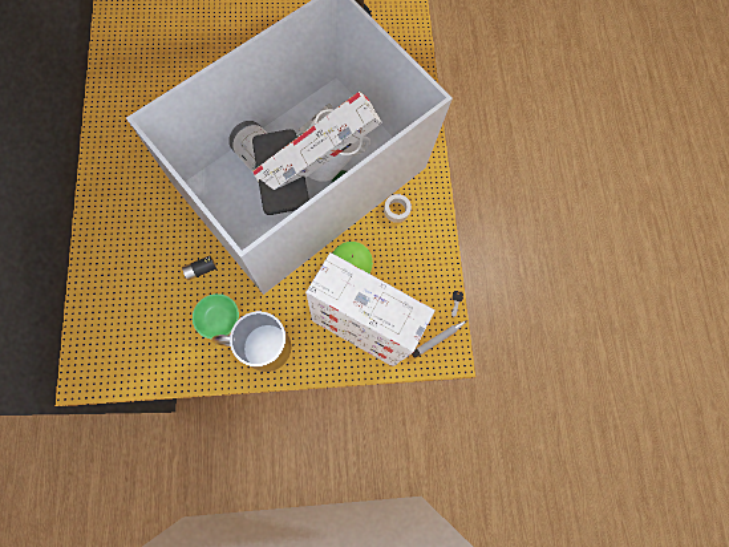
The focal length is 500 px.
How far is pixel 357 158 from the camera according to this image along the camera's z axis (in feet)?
3.060

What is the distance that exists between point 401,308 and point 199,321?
1.221 ft

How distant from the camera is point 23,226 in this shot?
79.6 centimetres

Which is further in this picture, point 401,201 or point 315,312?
point 401,201

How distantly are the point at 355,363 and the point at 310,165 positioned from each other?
13.00 inches

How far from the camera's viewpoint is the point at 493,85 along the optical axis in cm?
191.3

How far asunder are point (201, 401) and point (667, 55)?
2.186 metres

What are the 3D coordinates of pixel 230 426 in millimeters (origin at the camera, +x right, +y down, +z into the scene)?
(-408, 466, 1534)

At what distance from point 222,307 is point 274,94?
0.381 metres

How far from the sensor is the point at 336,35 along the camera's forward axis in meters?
0.864

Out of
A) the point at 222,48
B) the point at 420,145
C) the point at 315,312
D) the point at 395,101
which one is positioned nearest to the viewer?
the point at 315,312

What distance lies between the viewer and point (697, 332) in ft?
5.593

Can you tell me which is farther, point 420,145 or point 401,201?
point 401,201

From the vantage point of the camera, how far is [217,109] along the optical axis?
0.799 metres

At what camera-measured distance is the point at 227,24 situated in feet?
3.267

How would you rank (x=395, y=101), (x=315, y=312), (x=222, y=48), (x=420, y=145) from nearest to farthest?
(x=315, y=312)
(x=420, y=145)
(x=395, y=101)
(x=222, y=48)

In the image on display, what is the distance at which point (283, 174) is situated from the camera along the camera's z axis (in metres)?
0.762

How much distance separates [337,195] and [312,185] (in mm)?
209

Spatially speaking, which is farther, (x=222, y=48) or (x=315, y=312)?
(x=222, y=48)

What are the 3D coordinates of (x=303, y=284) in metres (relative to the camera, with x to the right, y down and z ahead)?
(-0.106, 0.019, 0.867)

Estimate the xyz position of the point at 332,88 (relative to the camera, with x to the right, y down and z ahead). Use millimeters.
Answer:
(-62, -360, 969)

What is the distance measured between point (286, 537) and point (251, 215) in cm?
73.8

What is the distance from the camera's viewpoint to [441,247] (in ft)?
2.954
